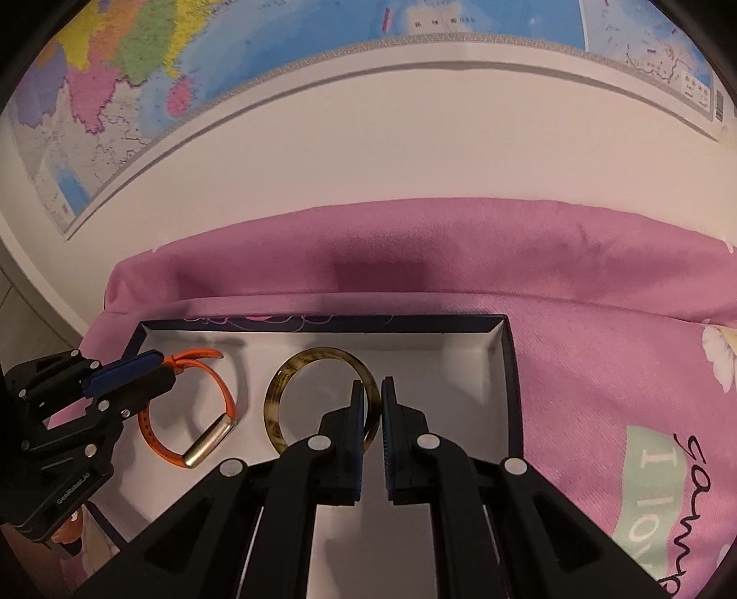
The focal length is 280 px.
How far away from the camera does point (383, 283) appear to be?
217mm

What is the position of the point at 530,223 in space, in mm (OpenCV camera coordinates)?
(108, -64, 160)

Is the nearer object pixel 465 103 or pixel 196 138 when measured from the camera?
pixel 465 103

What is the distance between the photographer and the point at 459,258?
189mm

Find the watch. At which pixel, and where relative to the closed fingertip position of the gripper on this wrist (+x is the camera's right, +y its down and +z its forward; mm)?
(210, 442), offset (-92, 34, 2)

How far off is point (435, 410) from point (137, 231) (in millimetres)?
391

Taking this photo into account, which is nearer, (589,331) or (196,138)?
(589,331)

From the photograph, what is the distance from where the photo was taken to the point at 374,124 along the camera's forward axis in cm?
14.8

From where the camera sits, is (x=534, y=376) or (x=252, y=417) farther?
(x=252, y=417)

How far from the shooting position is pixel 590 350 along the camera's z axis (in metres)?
0.124

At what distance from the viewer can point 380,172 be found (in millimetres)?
177

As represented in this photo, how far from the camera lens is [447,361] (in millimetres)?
150

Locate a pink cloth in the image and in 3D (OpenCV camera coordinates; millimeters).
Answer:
(599, 346), at (132, 16, 123)

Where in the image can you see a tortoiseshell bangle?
(295, 368)

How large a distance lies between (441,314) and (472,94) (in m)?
0.132

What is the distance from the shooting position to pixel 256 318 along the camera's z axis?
0.167 m

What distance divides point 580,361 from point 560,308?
0.114ft

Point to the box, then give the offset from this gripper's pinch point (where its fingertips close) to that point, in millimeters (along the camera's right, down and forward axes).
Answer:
[506, 368], offset (63, -13, -10)

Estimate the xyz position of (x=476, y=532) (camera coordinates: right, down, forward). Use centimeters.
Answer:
(2.3, 4.6, 4.5)

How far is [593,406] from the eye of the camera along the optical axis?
4.27 inches

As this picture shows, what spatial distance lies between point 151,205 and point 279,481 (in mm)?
322

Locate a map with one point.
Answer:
(276,41)
